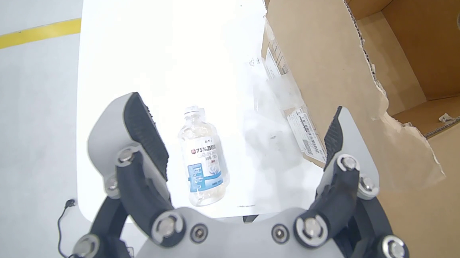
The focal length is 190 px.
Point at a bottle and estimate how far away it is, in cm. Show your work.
Pixel: (196, 137)
Edges: (191, 106), (209, 203)
Apparent size = √((209 - 191)² + (203 - 106)²) = 99 px
Physical size ≈ 17.7 cm
Distance = focal length · physical size / apparent size = 190 · 17.7 / 99 = 34.0 cm
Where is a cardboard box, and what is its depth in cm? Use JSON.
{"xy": [421, 52], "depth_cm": 37.1}
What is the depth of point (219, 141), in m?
0.403
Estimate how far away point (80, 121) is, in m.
0.417
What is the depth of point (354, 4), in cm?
33.7
